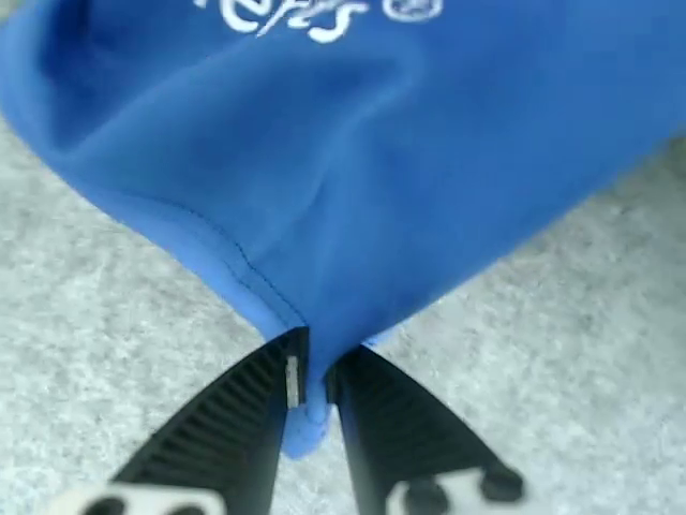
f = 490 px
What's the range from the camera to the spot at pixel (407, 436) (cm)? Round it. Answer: 9 centimetres
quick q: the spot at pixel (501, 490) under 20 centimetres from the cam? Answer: yes
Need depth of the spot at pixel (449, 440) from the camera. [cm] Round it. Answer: 9 centimetres
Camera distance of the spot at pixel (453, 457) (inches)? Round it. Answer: 3 inches
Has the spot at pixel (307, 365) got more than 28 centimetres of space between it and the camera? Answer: no
